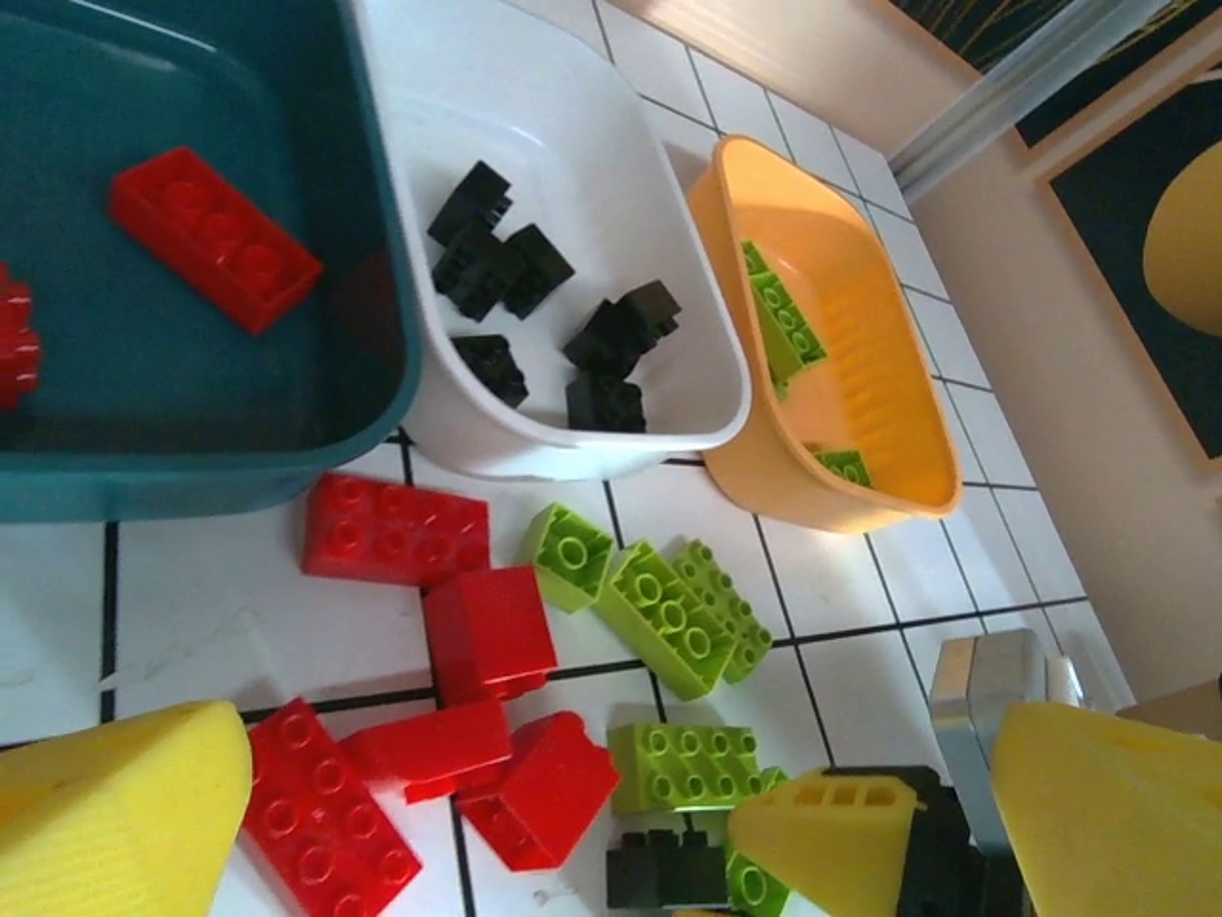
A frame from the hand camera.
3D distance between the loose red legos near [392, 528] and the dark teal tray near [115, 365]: 10.5cm.
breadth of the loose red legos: 3.4cm.
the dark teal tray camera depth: 24.8cm.
